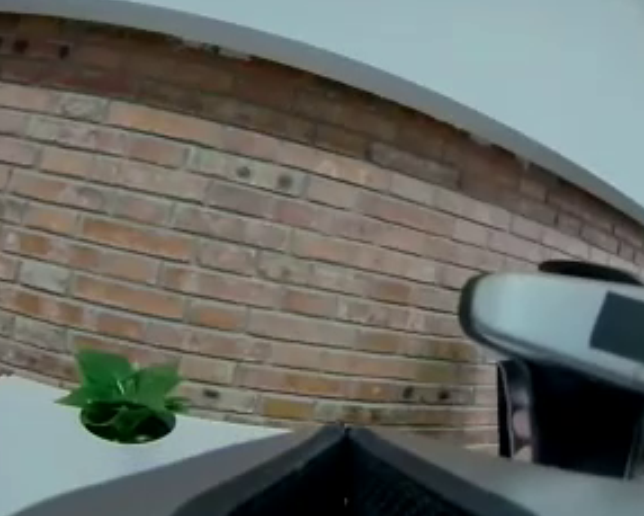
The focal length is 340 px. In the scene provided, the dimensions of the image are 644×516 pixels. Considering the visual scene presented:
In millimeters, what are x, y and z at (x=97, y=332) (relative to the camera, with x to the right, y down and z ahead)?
(-456, 150, 623)

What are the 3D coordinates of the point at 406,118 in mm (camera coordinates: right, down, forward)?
(194, -327, 744)

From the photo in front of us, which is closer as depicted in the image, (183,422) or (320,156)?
(183,422)

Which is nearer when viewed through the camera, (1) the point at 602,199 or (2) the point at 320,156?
(2) the point at 320,156

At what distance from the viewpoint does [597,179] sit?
0.751 metres

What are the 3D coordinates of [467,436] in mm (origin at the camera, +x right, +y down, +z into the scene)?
(400, 501, 839)

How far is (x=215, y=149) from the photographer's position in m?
0.657

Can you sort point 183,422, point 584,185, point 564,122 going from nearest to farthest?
point 183,422, point 564,122, point 584,185

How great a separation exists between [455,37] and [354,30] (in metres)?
0.234

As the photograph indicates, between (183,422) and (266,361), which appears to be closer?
(183,422)

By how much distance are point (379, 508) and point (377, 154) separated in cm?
72.5

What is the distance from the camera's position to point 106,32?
23.11 inches

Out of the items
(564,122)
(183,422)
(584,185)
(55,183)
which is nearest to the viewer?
(183,422)

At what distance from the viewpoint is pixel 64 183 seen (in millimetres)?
593

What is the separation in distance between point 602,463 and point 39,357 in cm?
87.1

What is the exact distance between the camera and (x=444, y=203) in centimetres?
78.0

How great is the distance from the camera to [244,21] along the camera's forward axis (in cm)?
52.4

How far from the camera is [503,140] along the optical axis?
0.729m

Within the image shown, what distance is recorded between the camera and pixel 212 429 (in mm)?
530

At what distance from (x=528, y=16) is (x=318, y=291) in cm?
86.2

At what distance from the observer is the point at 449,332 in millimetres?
802

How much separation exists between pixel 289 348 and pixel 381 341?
21.2 centimetres

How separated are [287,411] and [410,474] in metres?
0.712
